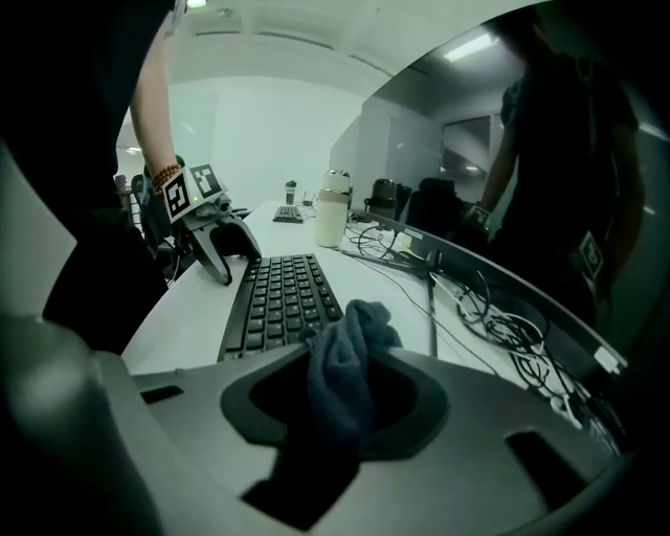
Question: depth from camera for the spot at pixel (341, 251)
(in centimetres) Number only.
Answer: 42.7

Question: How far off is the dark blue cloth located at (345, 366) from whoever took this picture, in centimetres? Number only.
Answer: 9.3

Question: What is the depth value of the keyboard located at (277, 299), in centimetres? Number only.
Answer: 18.5

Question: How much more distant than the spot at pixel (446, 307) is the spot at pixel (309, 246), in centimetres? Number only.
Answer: 19.1

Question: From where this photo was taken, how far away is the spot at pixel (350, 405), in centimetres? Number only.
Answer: 8.5

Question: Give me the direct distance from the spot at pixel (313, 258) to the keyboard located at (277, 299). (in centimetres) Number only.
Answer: 13.3

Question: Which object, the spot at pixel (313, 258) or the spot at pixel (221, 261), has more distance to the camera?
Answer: spot at pixel (313, 258)

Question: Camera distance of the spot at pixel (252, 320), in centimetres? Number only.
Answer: 14.8

